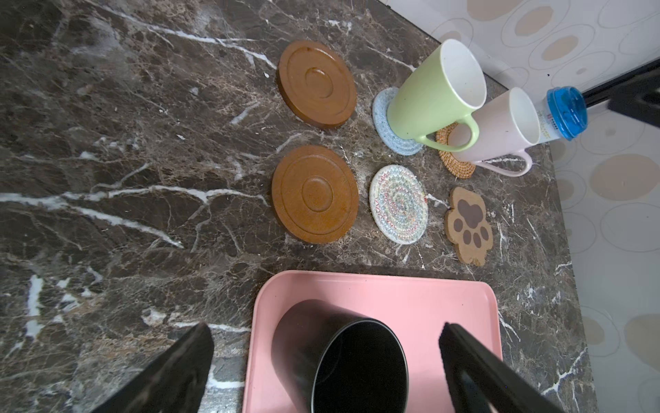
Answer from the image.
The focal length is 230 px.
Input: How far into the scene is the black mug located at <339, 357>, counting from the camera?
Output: Approximately 9.4 in
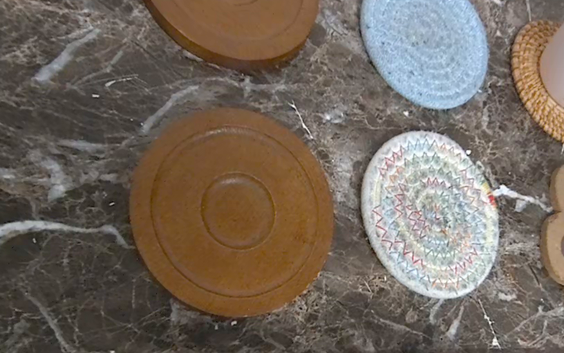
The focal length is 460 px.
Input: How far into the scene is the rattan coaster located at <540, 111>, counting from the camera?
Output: Approximately 14.0 in
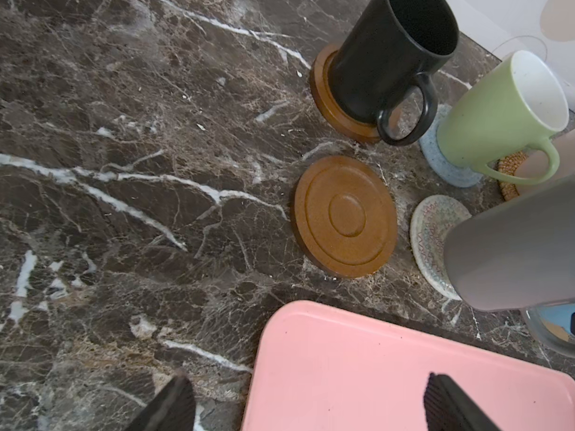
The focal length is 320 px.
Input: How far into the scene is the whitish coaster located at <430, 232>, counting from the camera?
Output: Approximately 12.8 in
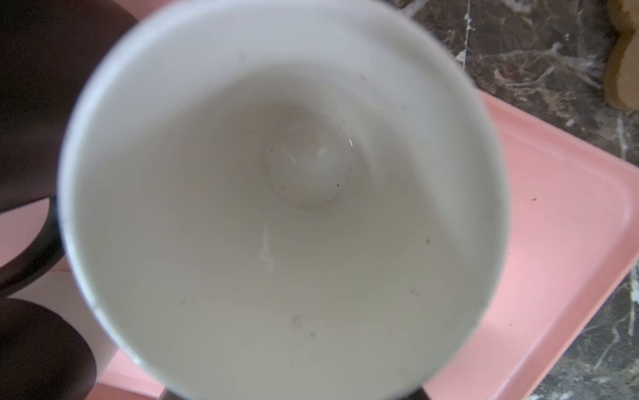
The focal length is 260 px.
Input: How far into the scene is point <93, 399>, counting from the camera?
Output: Approximately 7.4 in
